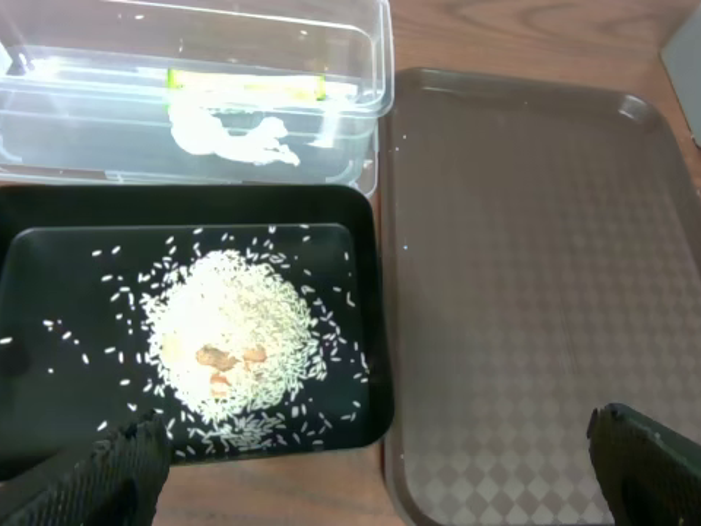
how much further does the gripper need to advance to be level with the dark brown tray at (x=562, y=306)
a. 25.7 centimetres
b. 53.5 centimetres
a.

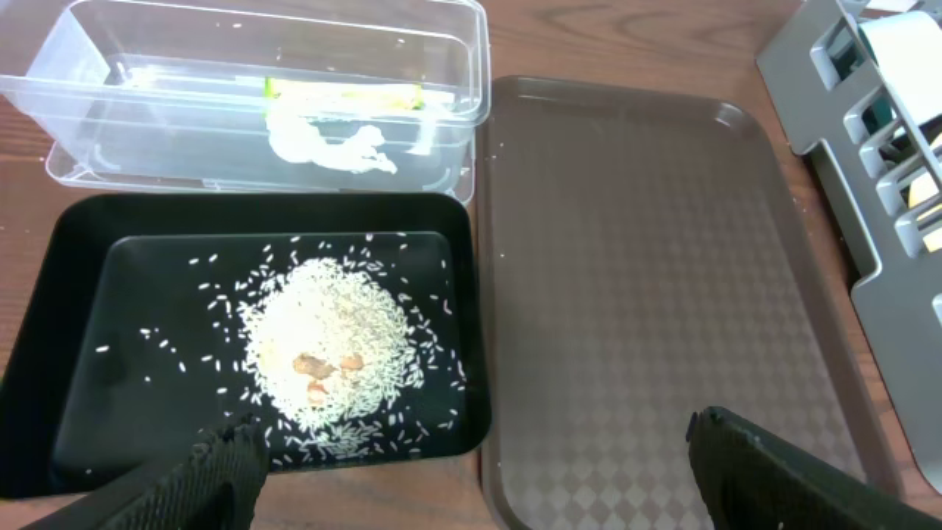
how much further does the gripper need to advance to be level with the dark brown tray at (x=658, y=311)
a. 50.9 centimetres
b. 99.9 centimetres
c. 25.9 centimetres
c.

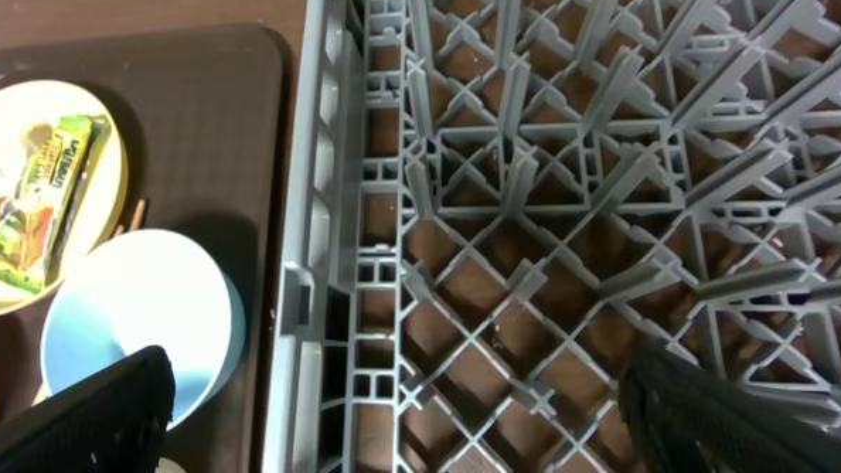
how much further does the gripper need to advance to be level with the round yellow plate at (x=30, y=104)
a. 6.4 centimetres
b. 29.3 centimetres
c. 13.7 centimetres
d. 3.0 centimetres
b.

